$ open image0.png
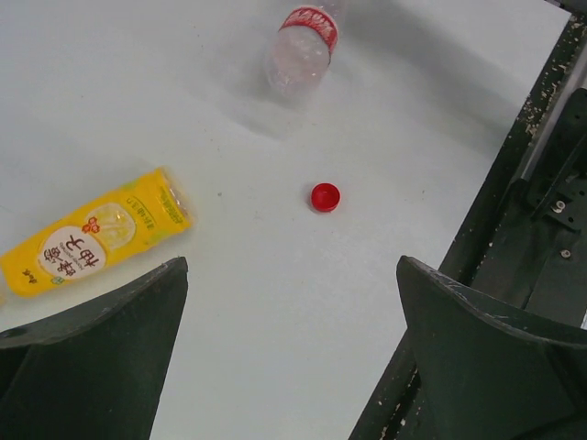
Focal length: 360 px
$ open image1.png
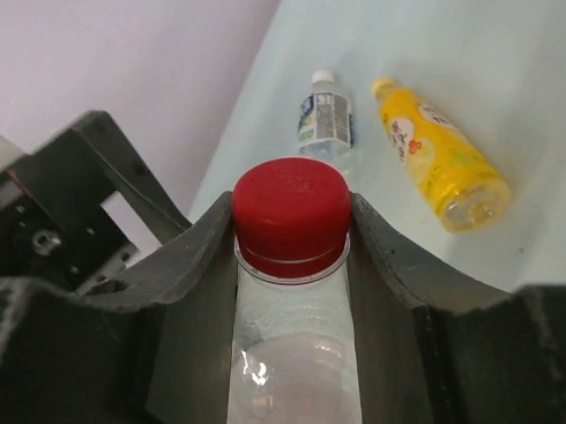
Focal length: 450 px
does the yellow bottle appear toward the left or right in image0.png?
left

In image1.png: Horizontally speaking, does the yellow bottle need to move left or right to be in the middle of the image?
left

